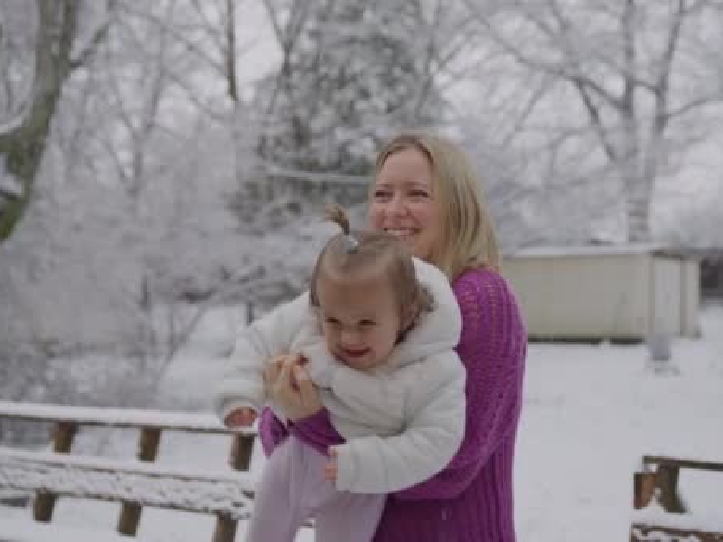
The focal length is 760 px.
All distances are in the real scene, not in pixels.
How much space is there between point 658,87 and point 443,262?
35.7 feet

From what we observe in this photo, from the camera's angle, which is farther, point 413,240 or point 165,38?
point 165,38

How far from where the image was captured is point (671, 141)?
1084cm

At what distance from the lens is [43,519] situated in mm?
4020

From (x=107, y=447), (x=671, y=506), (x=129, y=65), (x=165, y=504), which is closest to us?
(x=671, y=506)

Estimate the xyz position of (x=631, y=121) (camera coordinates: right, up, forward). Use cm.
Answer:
(395, 219, 1103)

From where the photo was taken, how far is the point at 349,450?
4.11 feet

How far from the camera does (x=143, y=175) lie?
10.2m

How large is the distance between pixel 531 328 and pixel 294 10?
321 inches

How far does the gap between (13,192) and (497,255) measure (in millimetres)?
6443

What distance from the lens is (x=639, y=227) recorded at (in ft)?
43.9

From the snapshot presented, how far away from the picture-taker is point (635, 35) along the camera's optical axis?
10834 mm

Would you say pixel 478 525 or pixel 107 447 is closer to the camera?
pixel 478 525

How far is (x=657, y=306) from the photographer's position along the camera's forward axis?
1571cm

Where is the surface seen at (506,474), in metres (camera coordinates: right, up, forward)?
(0.29, -0.41, 1.51)

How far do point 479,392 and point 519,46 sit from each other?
10304mm

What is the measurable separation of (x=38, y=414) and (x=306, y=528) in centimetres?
166

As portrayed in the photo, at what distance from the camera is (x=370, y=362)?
51.9 inches

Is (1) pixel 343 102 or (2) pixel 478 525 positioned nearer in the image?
(2) pixel 478 525

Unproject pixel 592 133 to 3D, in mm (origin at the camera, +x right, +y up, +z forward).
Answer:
(3373, 2005, 11056)

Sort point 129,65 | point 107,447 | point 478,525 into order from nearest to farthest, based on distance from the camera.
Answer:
1. point 478,525
2. point 107,447
3. point 129,65

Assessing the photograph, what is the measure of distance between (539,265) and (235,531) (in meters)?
13.7

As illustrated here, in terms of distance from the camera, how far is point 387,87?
12307mm
